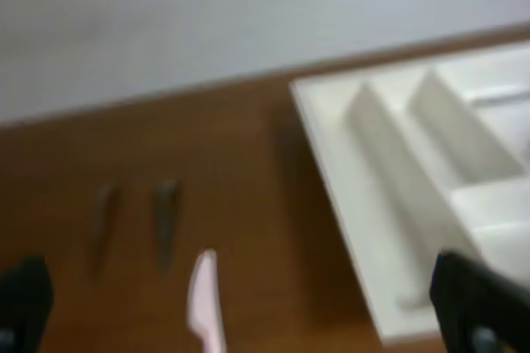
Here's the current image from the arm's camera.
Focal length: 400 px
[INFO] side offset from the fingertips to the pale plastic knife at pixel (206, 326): Left by 3 cm
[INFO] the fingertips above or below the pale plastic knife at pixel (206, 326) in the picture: Above
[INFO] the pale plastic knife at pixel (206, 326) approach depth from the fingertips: 15 cm
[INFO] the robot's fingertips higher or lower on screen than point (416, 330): Higher
